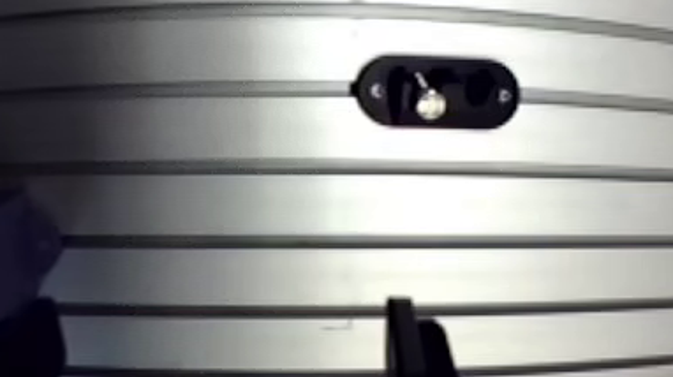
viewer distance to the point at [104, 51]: 409 mm
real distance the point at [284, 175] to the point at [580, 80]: 207 mm
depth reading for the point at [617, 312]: 471 mm
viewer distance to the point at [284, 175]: 434 mm
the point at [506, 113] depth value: 419 mm
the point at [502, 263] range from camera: 456 mm
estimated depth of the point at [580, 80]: 429 mm
